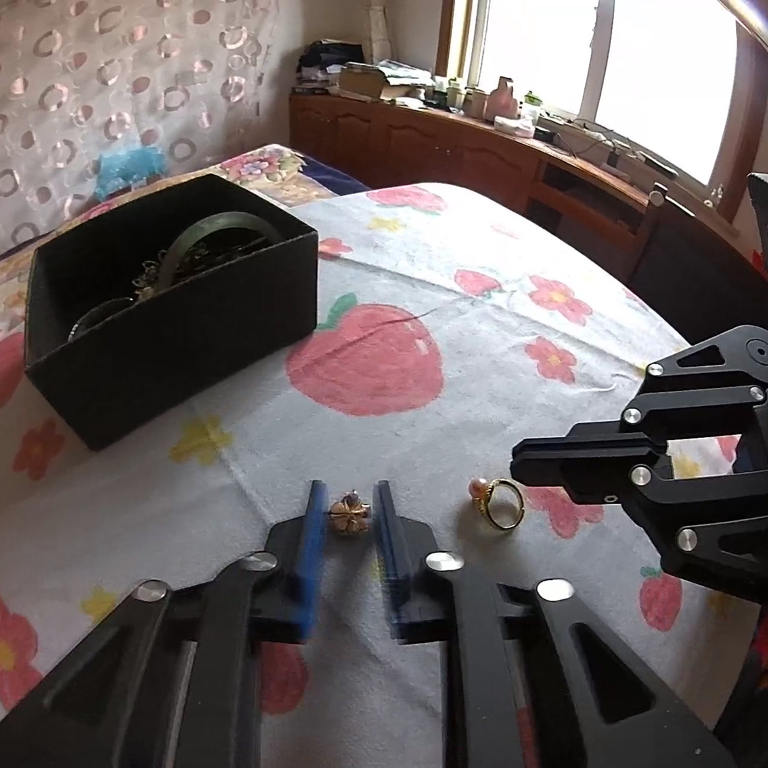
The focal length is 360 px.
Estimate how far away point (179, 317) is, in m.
0.12
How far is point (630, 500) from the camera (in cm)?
8.8
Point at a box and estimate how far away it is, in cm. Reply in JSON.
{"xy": [179, 342], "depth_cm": 12.9}
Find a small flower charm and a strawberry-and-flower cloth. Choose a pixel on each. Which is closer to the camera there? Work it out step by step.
Small flower charm: pixel (350, 516), depth: about 12.0 cm
Strawberry-and-flower cloth: pixel (458, 342), depth: about 18.6 cm
Compare the depths: 12.0 < 18.6
Closer: small flower charm
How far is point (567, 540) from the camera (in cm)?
12.2
